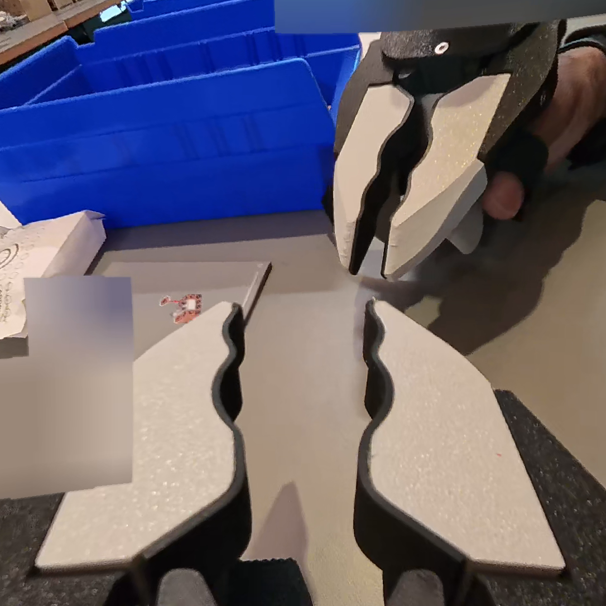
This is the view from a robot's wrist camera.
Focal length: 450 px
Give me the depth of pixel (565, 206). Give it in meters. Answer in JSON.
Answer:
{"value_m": 0.288}
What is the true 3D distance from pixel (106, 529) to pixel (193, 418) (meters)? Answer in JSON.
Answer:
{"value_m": 0.025}
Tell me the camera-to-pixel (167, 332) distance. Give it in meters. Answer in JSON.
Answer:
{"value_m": 0.269}
